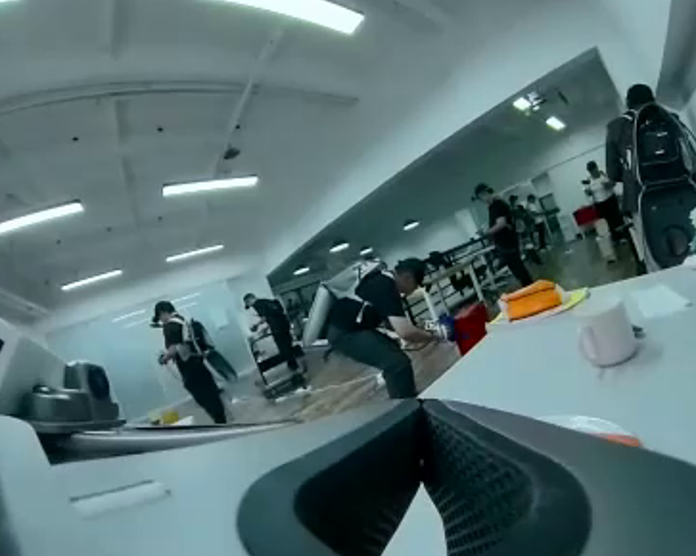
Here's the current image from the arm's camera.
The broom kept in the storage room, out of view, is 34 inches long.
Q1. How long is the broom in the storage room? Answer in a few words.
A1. 34 inches

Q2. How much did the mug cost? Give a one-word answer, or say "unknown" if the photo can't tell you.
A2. Unknown

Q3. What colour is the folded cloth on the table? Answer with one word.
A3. Orange

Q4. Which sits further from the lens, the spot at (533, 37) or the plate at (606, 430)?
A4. the spot at (533, 37)

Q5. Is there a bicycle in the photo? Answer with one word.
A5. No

